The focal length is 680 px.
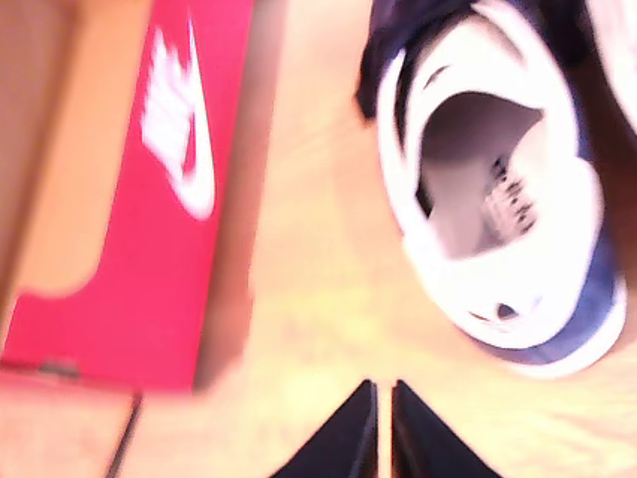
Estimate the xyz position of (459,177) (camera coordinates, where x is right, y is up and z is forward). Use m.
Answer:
(0.059, 0.026, 0.280)

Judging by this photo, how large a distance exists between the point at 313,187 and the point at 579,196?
7.50 inches

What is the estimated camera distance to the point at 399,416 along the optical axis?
0.364 ft

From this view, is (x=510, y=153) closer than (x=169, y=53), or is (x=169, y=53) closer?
(x=510, y=153)

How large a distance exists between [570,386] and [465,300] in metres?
0.082

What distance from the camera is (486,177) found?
27.9 centimetres

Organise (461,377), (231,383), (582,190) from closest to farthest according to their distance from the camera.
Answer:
1. (582,190)
2. (461,377)
3. (231,383)

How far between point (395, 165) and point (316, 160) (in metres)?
0.130

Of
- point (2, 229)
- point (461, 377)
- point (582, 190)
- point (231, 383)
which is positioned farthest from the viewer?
point (2, 229)

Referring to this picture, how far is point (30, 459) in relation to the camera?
0.442 meters

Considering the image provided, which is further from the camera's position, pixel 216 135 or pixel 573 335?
pixel 216 135

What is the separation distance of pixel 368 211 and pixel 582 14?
14.9 cm

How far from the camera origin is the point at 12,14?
1.779 ft

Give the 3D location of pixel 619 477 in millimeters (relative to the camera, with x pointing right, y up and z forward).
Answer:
(117, -93, 257)

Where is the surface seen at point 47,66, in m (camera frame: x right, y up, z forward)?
(-0.212, 0.136, 0.560)

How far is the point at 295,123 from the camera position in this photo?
41.7 centimetres

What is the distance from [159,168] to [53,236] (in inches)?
7.07

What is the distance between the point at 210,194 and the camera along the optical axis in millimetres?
400

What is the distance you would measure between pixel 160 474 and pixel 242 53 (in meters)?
0.261

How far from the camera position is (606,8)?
0.766ft

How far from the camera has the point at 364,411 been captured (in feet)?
0.370

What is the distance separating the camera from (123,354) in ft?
1.104

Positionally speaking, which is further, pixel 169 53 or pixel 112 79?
pixel 112 79
